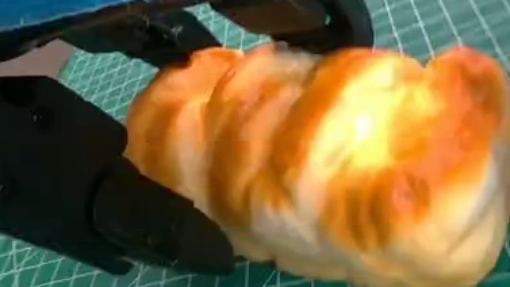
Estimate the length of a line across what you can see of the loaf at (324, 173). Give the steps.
Physical size ≈ 5.9 cm
Edges: (323, 280), (326, 55)
Size in the image = √((326 - 323)² + (280 - 55)²) = 225 px
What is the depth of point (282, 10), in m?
0.133
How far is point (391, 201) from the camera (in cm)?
11.4
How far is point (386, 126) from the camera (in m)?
0.125
